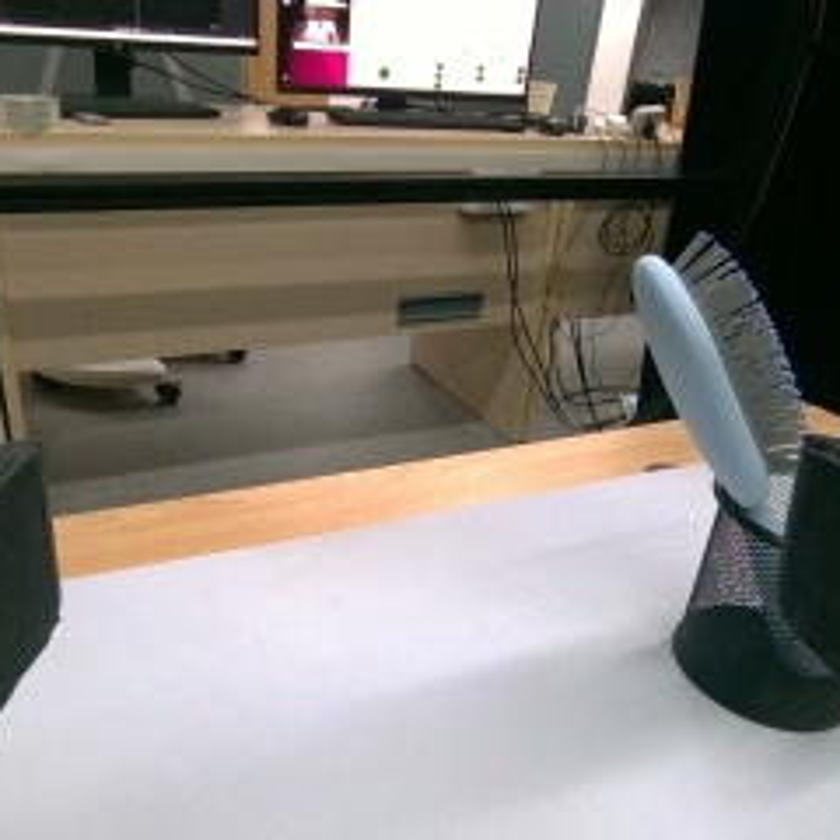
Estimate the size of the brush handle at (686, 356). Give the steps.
Real span ≈ 11.6 cm
Opposite edges: (645, 255), (749, 508)
Apparent span = sqrt((749 - 645)^2 + (508 - 255)^2) = 274 px
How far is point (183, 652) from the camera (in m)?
0.37
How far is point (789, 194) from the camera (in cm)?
139.6
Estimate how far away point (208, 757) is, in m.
0.32
